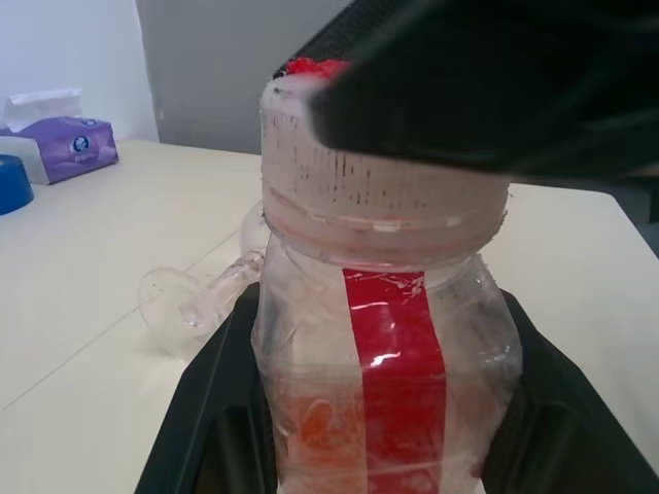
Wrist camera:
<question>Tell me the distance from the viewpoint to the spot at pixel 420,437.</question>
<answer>Close to 61 millimeters.</answer>
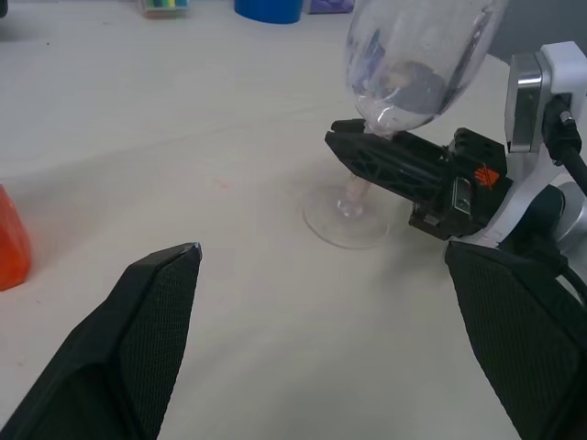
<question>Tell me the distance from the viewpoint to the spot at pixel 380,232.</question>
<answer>Close to 269 millimeters.</answer>
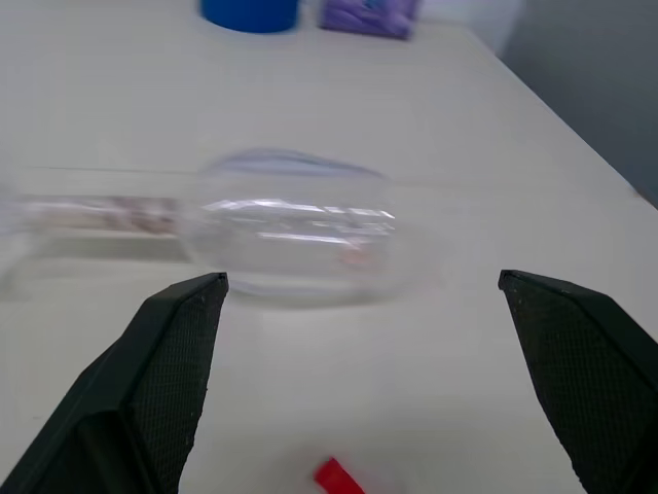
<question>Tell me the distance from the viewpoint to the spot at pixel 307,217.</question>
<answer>Close to 242 millimeters.</answer>
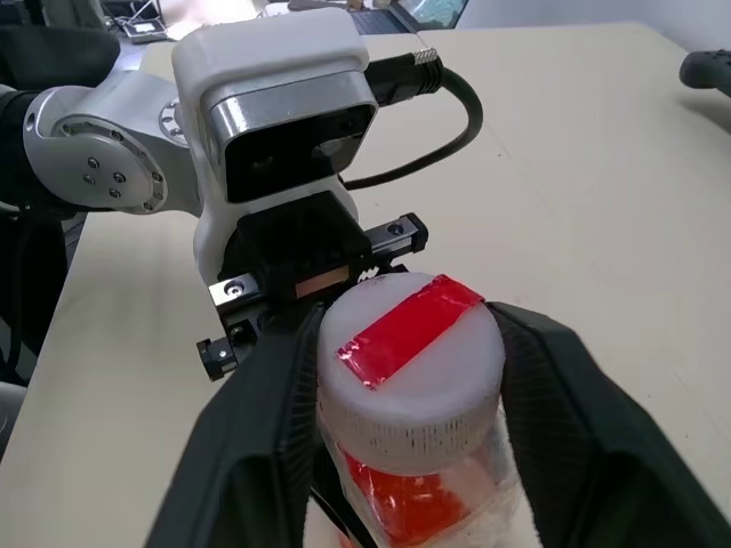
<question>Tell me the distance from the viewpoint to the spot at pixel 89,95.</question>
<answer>Close to 216 millimeters.</answer>
